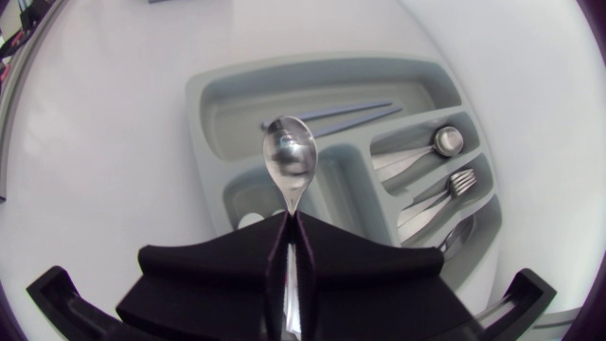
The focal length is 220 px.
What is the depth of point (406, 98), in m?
0.27
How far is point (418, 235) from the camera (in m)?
0.20
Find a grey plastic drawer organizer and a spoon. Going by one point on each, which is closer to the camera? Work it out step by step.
Grey plastic drawer organizer: at (240, 95), depth: about 18.9 cm
Spoon: at (289, 143), depth: about 9.7 cm
Depths: 9.7 < 18.9
Closer to the camera: spoon
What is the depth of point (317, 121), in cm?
21.5
